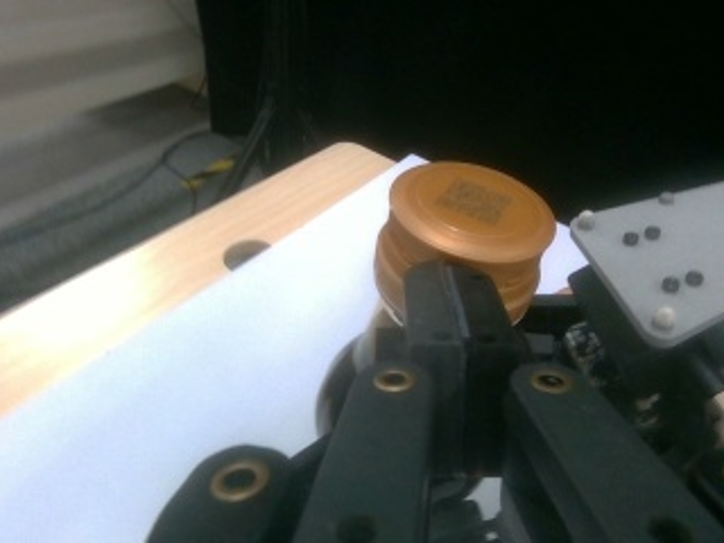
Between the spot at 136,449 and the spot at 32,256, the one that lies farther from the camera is the spot at 32,256.
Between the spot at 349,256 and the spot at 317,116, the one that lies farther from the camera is the spot at 317,116.
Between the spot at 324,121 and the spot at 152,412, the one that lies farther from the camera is the spot at 324,121.
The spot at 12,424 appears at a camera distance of 31 cm.
